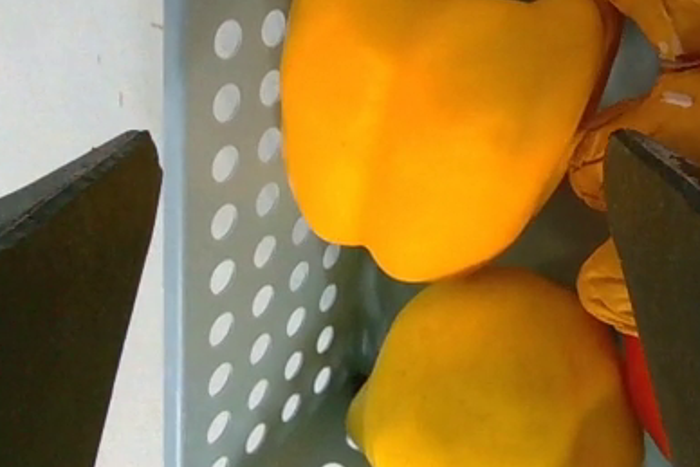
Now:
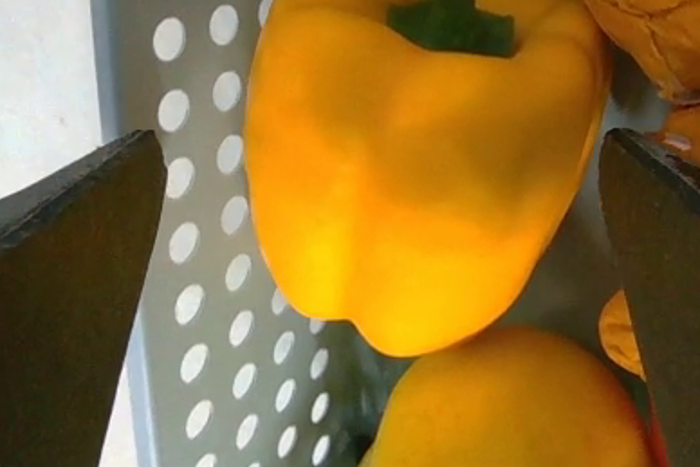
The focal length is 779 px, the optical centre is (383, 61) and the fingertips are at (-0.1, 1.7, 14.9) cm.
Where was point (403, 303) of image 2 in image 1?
[416, 228]
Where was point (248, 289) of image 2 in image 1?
[274, 216]
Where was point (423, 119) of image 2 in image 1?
[446, 54]
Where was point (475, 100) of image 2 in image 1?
[501, 39]
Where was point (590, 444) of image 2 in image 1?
[574, 369]
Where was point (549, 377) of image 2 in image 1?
[539, 309]
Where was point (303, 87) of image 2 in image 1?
[339, 25]
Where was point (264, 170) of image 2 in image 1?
[298, 104]
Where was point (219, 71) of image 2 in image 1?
[268, 8]
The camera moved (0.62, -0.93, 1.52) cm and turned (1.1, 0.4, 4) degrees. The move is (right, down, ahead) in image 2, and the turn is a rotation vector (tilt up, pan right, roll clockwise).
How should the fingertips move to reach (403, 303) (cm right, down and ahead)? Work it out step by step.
Match in image 1: (416, 228)
Lens distortion: small
Corrected for the turn = (416, 228) rotated by (-1.1, -0.4, -4) degrees = (423, 241)
Shift in y = 241 - 303 = -62 px
Pixels from centre = 241 - 61 = 180 px
Depth = (focal length * move down - pixels from centre * move ahead) / shift = (779 * (-0.93) - 180 * 1.52) / (-62) = (-724.47 - 273.6) / (-62) = -998.07 / (-62) = 16.1 cm
Right of the camera = (x - centre x) * depth / focal length = (403 - 383) * 16.1 / 779 = 0.4 cm
Down from the camera = (y - centre y) * depth / focal length = (303 - 61) * 16.1 / 779 = 5.0 cm
From the fingertips = (right, down, depth) - fingertips = (0.4, 5.0, 16.1) - (-0.1, 1.7, 14.9) = (0.5, 3.3, 1.2) cm
Would closing now pinch that exact spot? no
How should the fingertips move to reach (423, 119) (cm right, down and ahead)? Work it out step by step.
Match in image 1: (446, 54)
Lens distortion: small
Corrected for the turn = (446, 54) rotated by (-1.1, -0.4, -4) degrees = (440, 65)
Shift in y = 65 - 119 = -54 px
Pixels from centre = 65 - 61 = 4 px
Depth = (focal length * move down - pixels from centre * move ahead) / shift = (779 * (-0.93) - 4 * 1.52) / (-54) = (-724.47 - 6.08) / (-54) = -730.55 / (-54) = 13.5 cm
Right of the camera = (x - centre x) * depth / focal length = (423 - 383) * 13.5 / 779 = 0.7 cm
Down from the camera = (y - centre y) * depth / focal length = (119 - 61) * 13.5 / 779 = 1.0 cm
From the fingertips = (right, down, depth) - fingertips = (0.7, 1.0, 13.5) - (-0.1, 1.7, 14.9) = (0.8, -0.7, -1.4) cm
Would closing now pinch that exact spot? maybe
